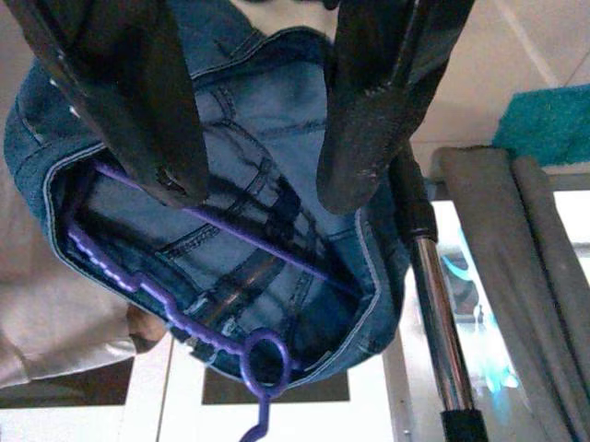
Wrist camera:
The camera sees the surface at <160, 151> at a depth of 7.3cm.
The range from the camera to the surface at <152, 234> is 23.3cm.
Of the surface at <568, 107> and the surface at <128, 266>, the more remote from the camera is the surface at <568, 107>.
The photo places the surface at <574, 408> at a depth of 75.7cm.
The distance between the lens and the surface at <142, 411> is 67.0cm.
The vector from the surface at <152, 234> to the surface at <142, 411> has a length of 57.9cm.
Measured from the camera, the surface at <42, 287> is 32.2cm away.
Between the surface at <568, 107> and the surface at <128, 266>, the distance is 124.3cm.
